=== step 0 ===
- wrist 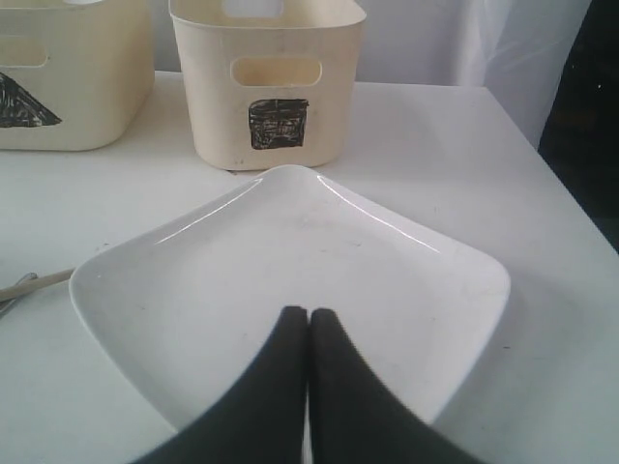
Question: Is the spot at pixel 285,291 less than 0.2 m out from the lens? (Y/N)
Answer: N

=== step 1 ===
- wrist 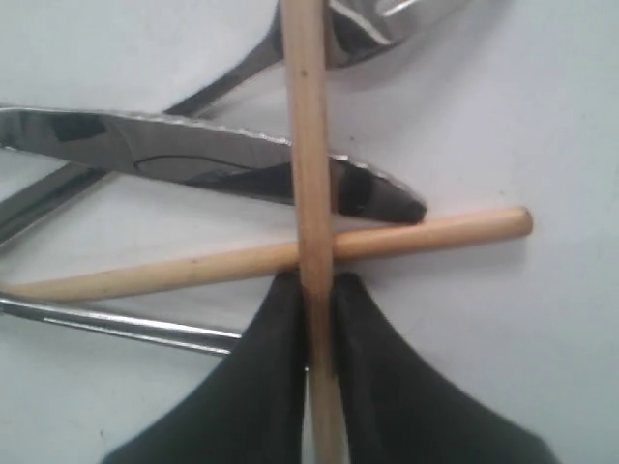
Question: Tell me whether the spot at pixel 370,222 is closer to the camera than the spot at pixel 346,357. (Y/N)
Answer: N

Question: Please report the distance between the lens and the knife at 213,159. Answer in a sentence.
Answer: It's about 0.109 m away.

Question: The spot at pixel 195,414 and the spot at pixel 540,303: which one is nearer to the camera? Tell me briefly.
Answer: Closer: the spot at pixel 195,414

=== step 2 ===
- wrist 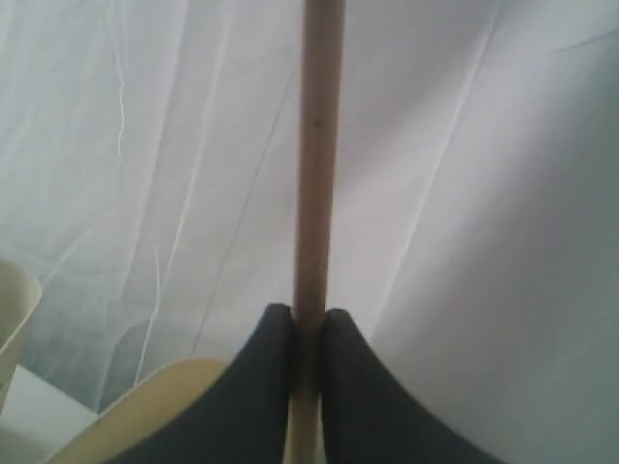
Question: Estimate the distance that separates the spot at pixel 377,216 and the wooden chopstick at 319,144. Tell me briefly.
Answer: Roughly 0.334 m in a straight line.

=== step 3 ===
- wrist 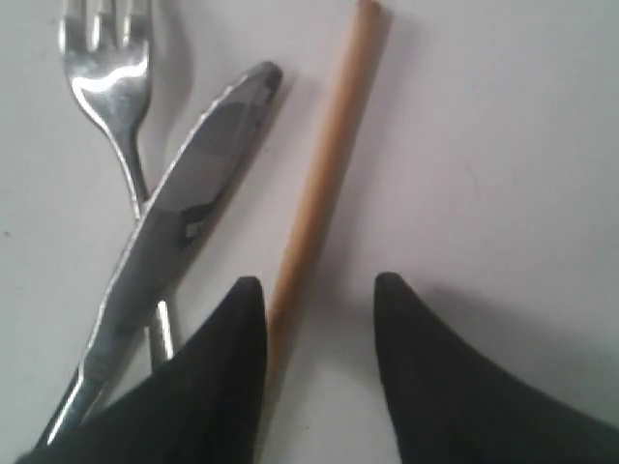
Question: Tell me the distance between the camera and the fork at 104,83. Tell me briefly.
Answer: Close to 0.138 m.

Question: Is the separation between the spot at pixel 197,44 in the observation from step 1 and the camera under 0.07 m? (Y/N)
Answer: N

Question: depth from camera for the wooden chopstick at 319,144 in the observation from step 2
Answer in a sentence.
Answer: The wooden chopstick at 319,144 in the observation from step 2 sits about 0.096 m away.

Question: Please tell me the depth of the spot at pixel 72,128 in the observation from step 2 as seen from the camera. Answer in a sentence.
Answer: I'd estimate 0.539 m.

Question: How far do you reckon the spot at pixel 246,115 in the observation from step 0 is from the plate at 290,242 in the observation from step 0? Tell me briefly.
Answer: About 0.136 m, straight-line.

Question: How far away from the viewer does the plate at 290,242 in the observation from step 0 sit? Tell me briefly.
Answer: Depth: 0.409 m.

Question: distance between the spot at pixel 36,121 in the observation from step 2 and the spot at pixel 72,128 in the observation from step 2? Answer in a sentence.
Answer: It's about 0.053 m.

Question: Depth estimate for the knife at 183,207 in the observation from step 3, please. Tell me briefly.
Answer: 0.136 m, roughly.

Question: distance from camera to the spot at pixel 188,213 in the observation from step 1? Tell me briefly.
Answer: Maybe 0.123 m.

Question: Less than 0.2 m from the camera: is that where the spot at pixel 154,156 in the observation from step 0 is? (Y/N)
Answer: N

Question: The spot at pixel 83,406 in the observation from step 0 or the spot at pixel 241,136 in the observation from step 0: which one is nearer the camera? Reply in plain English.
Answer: Closer: the spot at pixel 83,406 in the observation from step 0

